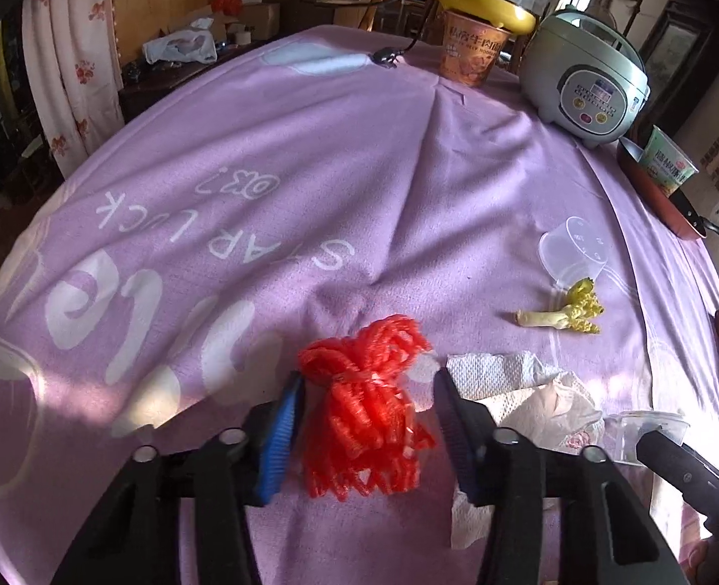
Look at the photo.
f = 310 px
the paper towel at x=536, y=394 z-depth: 127 mm.
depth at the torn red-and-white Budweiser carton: No torn red-and-white Budweiser carton in this image.
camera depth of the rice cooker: 263 mm.
